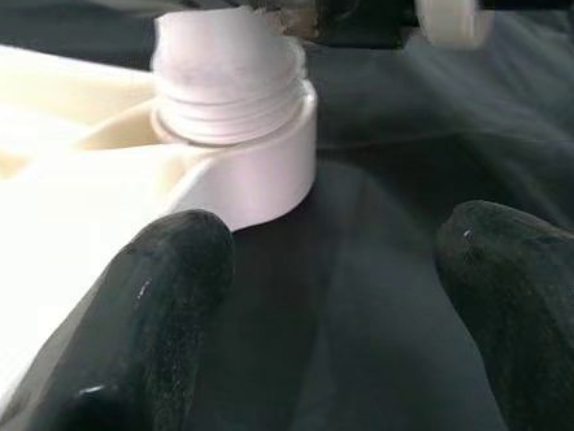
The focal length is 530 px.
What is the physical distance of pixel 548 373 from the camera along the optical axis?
6.5 centimetres

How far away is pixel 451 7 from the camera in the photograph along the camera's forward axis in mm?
105

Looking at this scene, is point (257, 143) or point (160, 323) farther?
point (257, 143)

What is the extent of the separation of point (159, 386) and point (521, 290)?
0.161ft

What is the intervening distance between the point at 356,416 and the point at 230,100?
0.091 m

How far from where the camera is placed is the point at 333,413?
0.464 ft

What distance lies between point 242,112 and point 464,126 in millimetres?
106

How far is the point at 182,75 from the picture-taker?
0.467ft

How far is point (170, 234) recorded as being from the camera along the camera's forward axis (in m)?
0.085

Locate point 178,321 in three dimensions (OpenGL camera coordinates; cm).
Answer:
(-1.4, -1.4, -7.1)

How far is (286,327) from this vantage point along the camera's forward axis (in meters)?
0.162

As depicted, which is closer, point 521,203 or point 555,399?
point 555,399

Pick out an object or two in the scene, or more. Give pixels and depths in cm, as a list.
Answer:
- corner socket (242,144): 15.5 cm

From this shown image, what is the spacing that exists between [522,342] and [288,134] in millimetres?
103

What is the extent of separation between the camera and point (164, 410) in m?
0.066

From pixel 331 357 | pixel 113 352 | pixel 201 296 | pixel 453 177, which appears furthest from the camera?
pixel 453 177

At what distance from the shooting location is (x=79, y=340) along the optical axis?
0.203 ft

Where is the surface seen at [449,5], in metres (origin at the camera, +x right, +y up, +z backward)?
(0.033, 0.042, -0.105)
